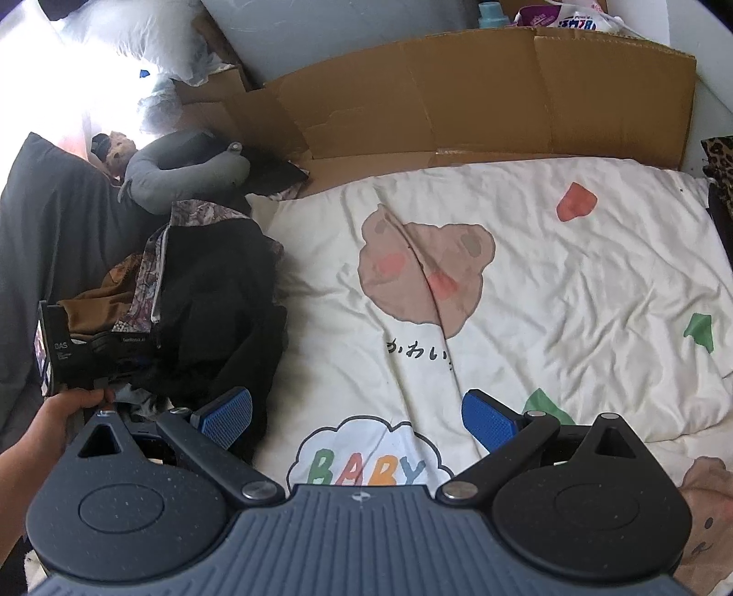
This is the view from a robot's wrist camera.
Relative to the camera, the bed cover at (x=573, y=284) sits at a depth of 323 millimeters.
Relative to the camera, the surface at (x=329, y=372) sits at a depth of 390 millimeters.
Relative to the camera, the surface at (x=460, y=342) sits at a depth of 346 millimeters.
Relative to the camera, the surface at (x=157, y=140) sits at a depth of 618 millimeters.
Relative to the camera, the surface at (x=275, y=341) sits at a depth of 419 millimeters.
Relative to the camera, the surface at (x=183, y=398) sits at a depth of 401 millimeters.
